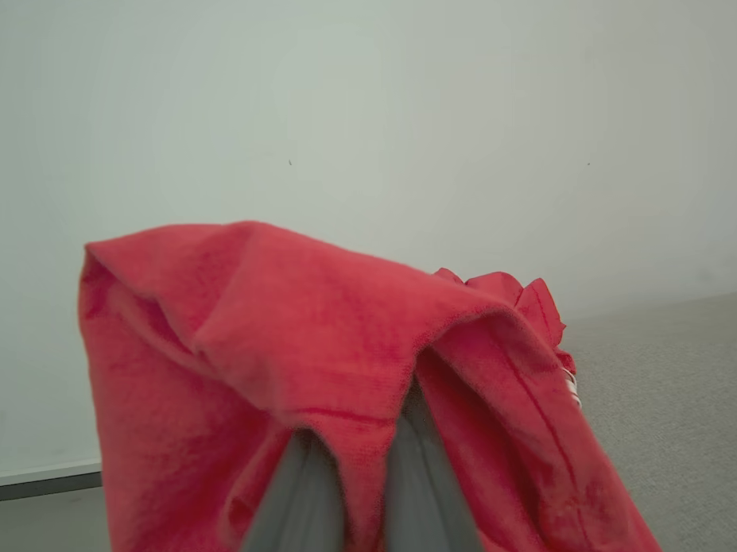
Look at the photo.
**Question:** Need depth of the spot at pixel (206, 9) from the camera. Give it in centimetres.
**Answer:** 59.1

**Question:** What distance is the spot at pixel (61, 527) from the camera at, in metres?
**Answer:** 0.704

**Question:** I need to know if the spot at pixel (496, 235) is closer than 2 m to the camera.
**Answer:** yes

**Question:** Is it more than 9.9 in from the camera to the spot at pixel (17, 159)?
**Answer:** yes

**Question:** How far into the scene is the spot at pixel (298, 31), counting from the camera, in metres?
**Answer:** 0.618

